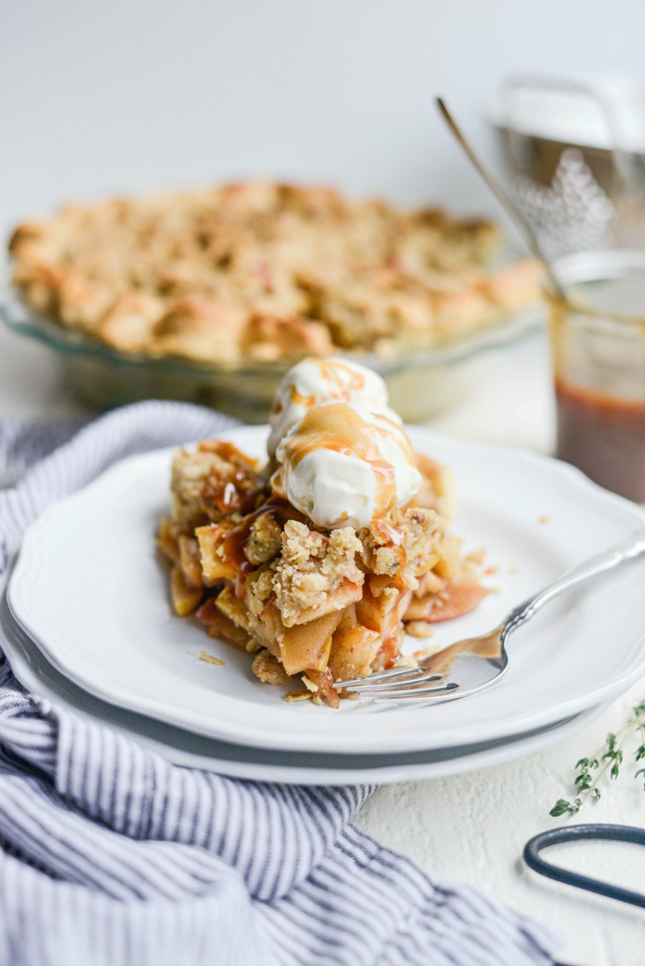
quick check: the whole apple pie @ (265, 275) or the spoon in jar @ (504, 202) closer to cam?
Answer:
spoon in jar
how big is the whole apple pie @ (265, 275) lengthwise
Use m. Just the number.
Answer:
0.262
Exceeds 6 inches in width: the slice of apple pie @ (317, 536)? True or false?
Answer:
false
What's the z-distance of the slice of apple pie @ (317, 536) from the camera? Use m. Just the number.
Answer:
0.437
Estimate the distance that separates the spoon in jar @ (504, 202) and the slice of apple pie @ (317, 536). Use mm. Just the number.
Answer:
236
